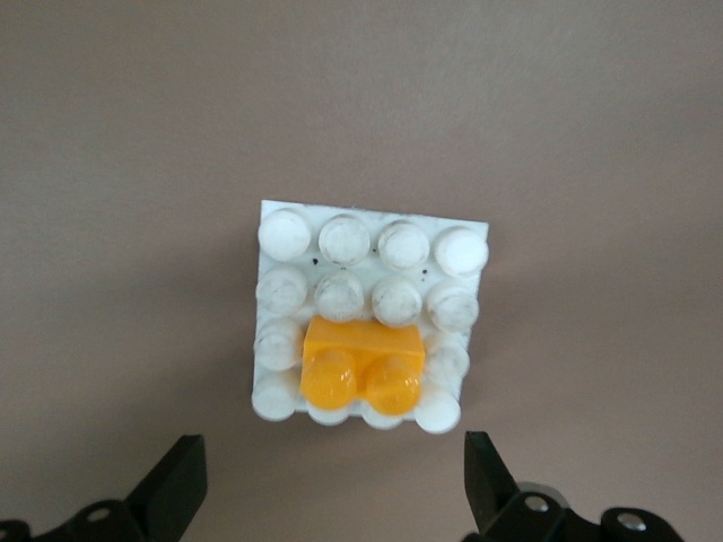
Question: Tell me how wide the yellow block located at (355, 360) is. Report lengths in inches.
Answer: I'd put it at 1.5 inches.

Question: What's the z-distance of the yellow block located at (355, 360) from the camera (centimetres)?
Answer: The depth is 21.1 centimetres.

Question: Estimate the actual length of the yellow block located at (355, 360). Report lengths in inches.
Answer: 2.2 inches end to end.

